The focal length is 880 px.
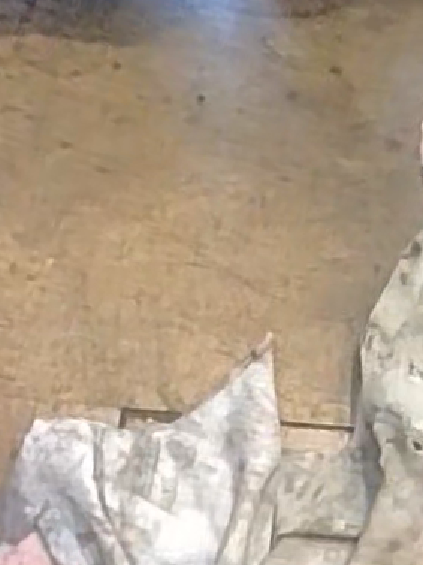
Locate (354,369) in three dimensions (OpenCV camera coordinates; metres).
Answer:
(0.077, 0.047, 0.465)

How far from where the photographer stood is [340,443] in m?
0.45

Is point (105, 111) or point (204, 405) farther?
point (105, 111)

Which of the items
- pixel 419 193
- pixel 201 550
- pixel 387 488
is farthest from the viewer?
pixel 419 193

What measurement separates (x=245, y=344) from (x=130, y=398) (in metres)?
0.07

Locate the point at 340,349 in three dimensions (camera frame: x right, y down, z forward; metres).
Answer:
(0.070, 0.036, 0.470)

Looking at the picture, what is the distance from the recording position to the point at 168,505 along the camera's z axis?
44.4 centimetres

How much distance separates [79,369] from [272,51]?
258mm

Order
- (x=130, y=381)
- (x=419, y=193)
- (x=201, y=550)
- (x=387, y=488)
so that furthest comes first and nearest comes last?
(x=419, y=193) → (x=130, y=381) → (x=201, y=550) → (x=387, y=488)

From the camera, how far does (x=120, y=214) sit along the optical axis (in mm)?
541

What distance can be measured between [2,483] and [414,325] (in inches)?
9.05

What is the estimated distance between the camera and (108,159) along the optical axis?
561 millimetres

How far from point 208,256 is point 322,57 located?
0.563 ft

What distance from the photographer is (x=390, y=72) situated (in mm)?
579

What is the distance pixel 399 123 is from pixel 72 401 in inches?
10.50

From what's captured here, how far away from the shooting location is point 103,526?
0.42 meters

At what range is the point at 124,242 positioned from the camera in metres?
0.53

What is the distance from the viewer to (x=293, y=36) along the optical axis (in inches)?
23.82

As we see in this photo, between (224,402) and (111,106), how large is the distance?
0.23m

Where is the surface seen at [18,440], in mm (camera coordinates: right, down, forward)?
(-101, 83, 464)

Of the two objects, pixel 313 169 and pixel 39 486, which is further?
pixel 313 169

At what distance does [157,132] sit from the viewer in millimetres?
573

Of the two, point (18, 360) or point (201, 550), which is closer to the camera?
point (201, 550)
